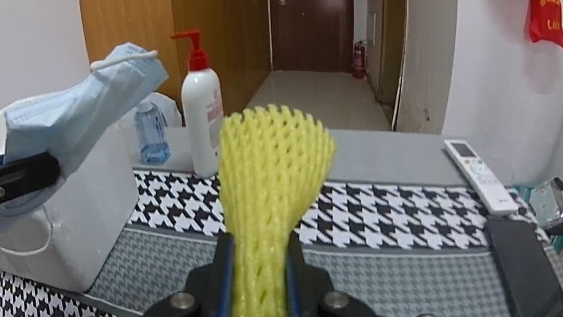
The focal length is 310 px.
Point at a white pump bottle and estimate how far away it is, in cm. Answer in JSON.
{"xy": [201, 118], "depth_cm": 38.5}
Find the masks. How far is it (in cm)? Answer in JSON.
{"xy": [93, 113], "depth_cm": 14.3}
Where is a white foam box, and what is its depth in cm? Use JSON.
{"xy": [93, 213], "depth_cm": 27.8}
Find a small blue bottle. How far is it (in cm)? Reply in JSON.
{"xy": [153, 133], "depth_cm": 45.5}
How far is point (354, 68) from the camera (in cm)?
344.8
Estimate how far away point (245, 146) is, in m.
0.136
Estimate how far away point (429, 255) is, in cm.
27.3
